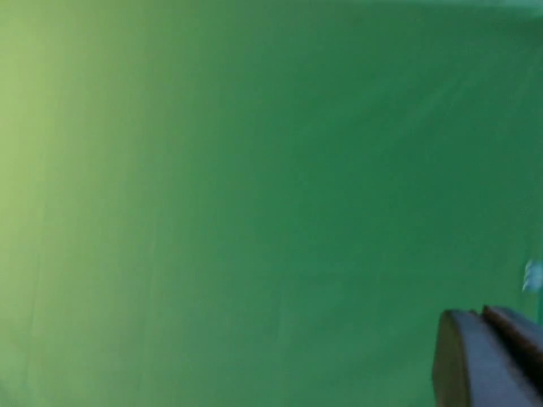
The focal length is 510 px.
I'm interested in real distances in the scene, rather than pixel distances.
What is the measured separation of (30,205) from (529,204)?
69.5 centimetres

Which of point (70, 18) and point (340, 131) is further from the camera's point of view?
point (70, 18)

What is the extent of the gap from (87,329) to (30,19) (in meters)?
0.481

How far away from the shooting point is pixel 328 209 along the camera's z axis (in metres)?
0.676

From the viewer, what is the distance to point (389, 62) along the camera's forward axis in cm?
67.6

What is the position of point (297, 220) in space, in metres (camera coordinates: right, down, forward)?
(0.034, 0.022, 0.685)

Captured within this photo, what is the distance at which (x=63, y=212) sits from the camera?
769 millimetres

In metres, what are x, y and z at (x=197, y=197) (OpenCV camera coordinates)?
(-0.103, -0.008, 0.721)

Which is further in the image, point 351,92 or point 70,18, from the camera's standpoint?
point 70,18

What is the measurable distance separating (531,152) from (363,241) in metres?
0.233

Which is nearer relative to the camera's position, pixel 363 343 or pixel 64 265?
pixel 363 343

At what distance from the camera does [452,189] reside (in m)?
0.643

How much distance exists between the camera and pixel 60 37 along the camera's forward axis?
798mm

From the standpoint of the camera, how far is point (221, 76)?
2.391ft

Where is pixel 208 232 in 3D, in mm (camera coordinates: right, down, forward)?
(-87, 40, 712)

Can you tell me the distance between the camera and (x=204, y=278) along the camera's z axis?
70.8 centimetres

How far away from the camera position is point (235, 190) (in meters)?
0.709

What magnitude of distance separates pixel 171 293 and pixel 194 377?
0.388ft

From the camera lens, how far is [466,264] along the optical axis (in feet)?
2.077

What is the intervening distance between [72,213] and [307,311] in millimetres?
374

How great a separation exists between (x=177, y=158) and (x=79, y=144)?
157 millimetres
